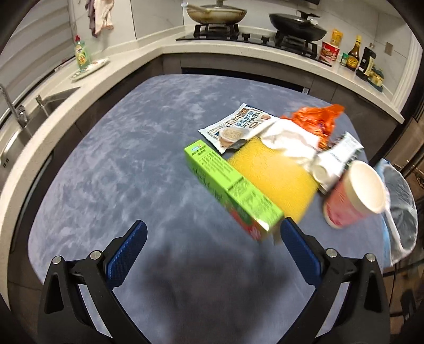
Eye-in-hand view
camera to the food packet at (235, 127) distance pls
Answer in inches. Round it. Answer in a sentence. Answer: The estimated depth of the food packet at (235, 127) from the camera is 11 inches.
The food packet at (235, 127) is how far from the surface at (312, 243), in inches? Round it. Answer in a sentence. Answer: The 3D distance between the surface at (312, 243) and the food packet at (235, 127) comes to 9 inches.
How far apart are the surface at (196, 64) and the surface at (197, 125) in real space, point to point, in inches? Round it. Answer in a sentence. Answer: The 3D distance between the surface at (196, 64) and the surface at (197, 125) comes to 20 inches.
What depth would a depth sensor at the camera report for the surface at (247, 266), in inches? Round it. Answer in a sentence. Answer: Along the camera's viewing axis, the surface at (247, 266) is 6 inches out.
